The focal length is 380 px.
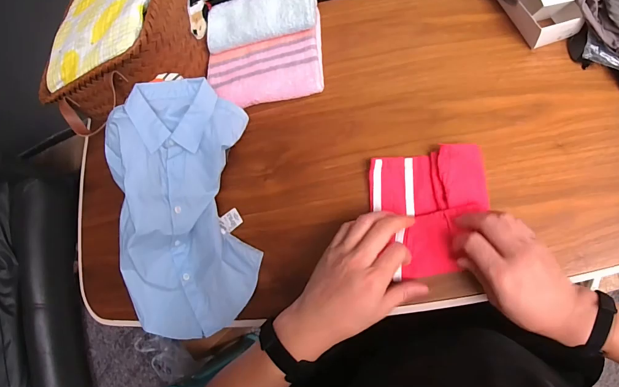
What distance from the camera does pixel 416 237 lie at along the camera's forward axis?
1.394 feet

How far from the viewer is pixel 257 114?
557mm

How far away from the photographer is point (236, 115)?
51.5 cm

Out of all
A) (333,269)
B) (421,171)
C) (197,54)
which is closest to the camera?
(333,269)

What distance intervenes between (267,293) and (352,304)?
0.517 feet

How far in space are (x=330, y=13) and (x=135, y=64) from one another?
318 millimetres

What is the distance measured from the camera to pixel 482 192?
426 mm

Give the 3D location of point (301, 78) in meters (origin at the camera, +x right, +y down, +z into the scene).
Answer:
(-0.016, -0.161, 0.516)

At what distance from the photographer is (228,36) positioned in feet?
1.792

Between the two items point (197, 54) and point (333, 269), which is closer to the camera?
point (333, 269)

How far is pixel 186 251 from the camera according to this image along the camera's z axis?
1.745ft

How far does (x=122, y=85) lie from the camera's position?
1.628 feet

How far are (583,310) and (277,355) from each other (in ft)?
1.056

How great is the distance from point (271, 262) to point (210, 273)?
90mm

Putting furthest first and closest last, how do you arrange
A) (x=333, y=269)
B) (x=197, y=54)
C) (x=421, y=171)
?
(x=197, y=54), (x=421, y=171), (x=333, y=269)

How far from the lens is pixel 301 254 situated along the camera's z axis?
1.612ft

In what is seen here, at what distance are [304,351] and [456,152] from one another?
0.965 ft

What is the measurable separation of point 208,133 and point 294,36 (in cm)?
19.4

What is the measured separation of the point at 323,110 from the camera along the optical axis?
0.528m

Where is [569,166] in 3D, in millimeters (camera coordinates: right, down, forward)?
(339, -38, 410)

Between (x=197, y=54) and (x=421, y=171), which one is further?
(x=197, y=54)

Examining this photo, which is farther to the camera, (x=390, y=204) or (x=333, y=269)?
(x=390, y=204)

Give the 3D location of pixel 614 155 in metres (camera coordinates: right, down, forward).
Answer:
(0.414, -0.056, 0.392)
